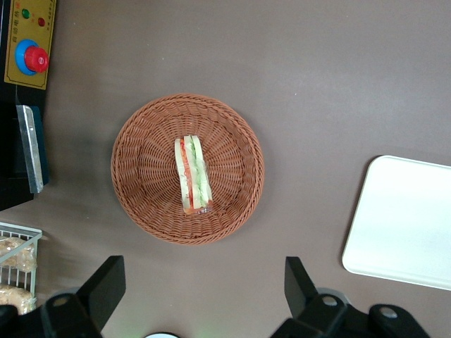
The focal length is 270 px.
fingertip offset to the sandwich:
left: 49 millimetres, up: 5 millimetres and forward: 328 millimetres
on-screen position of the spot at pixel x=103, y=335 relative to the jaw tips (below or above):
below
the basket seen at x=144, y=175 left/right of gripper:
left
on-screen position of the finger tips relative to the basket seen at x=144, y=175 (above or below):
below
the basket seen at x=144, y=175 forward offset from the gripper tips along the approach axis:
407 millimetres
